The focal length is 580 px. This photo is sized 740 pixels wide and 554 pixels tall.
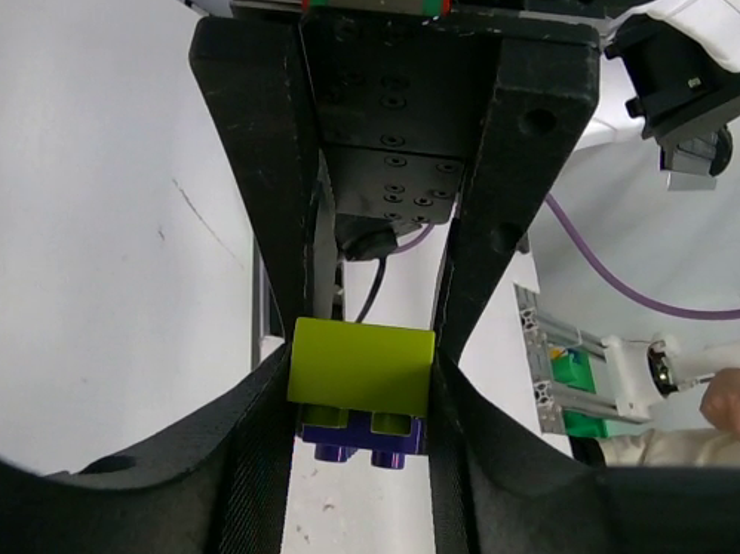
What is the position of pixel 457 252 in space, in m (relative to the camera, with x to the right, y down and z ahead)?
(0.021, -0.006, 0.141)

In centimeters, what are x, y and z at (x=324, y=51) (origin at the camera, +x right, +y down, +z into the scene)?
(-1.0, -4.7, 12.2)

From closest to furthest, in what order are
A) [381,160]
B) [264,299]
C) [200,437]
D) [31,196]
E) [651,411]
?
[200,437], [381,160], [31,196], [264,299], [651,411]

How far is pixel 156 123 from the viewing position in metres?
0.516

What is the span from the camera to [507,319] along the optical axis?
0.884 m

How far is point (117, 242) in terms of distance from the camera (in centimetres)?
44.7

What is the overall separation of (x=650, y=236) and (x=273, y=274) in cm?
153.8

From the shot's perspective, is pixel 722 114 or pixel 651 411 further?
pixel 651 411

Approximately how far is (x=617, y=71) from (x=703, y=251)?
1373 millimetres

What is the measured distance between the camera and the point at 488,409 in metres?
0.100

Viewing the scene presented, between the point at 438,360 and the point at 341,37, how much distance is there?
0.234 ft

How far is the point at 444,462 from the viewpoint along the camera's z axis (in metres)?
0.097

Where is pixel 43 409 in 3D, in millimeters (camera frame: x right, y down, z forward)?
(-207, 84, 369)

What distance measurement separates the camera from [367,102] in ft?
0.449

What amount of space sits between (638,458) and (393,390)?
42.44 inches

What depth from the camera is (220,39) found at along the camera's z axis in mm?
111

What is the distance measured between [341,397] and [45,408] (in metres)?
0.317

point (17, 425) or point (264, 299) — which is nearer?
point (17, 425)

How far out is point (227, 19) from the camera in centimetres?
11.2

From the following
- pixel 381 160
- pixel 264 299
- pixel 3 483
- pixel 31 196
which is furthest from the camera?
pixel 264 299

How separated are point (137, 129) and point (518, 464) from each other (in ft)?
1.636

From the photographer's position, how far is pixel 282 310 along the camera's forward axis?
0.512 ft

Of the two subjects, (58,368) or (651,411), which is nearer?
(58,368)
